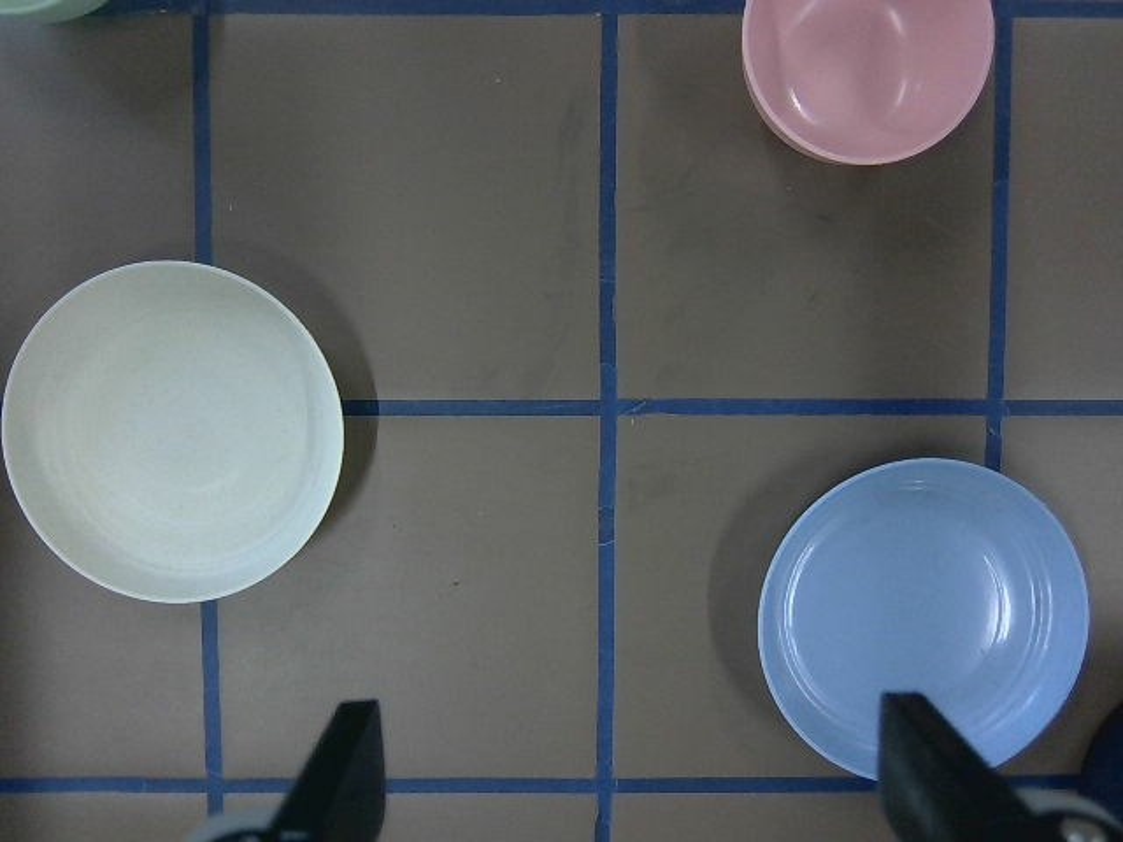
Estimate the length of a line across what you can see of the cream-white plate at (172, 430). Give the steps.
Physical size: about 20.0 cm
Edge pixels: (49, 310), (293, 554)
Apparent size = sqrt((293 - 49)^2 + (554 - 310)^2) = 345 px
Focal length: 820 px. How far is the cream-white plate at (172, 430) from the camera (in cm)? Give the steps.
Distance = focal length * physical size / apparent size = 820 * 20.0 / 345 = 47.5 cm
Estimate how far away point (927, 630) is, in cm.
51.0
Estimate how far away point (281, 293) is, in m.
0.496
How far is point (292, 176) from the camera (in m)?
0.492
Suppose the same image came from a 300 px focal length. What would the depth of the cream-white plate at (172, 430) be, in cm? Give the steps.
Distance = focal length * physical size / apparent size = 300 * 20.0 / 345 = 17.4 cm
